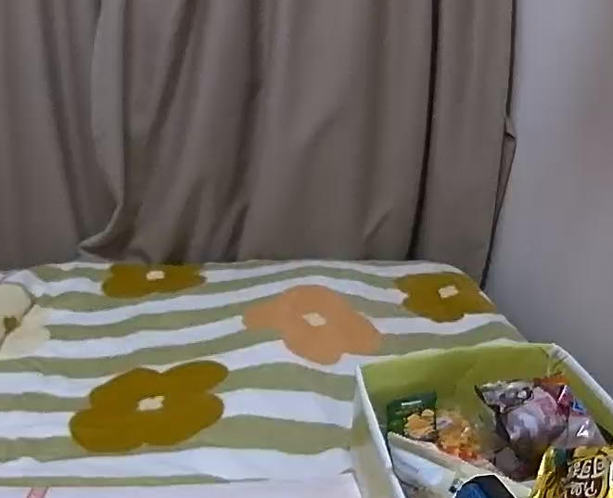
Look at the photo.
Prompt: Find the distance between the spot at [244, 360] and the camera. Answer in cm. No need to be exact.
Response: The depth is 106 cm.

Prompt: Camera-wise, the spot at [370, 419] or the spot at [253, 80], which is closer?
Response: The spot at [370, 419] is the nearer one.

Prompt: What's the z-distance of the spot at [121, 207] from the camera? Answer in cm. No need to be exact.
Response: It's roughly 142 cm from the lens.

Prompt: Let me know the depth of the spot at [25, 340]. Answer in cm. No need to be exact.
Response: It's roughly 114 cm from the lens.

Prompt: How far is the spot at [274, 206] from me, looking through this camera? Answer in cm. No need to be exact.
Response: Estimated at 153 cm.

Prompt: Straight-line distance, the spot at [244, 360] to the spot at [370, 419]? Answer in cm. No need to be exact.
Response: Straight line: 58 cm.

